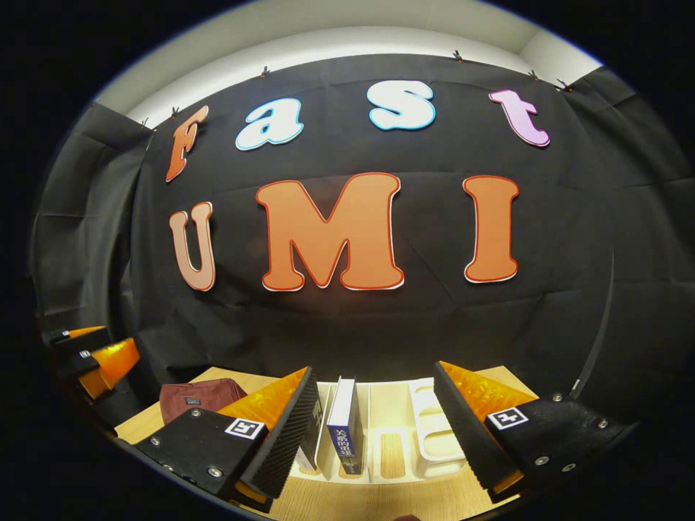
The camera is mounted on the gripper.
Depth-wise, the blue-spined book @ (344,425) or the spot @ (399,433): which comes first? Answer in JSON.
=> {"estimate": "blue-spined book"}
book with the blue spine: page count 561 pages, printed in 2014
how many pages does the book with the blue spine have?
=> 561 pages
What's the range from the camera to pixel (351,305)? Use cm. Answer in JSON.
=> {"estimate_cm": 58.7}
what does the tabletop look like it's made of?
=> wood
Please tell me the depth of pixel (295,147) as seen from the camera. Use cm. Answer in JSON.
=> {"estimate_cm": 54.6}
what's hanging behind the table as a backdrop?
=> a black cloth or sheet
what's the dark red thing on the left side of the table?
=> a fabric pouch or bag
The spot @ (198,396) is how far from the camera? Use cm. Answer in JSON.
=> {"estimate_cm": 43.2}
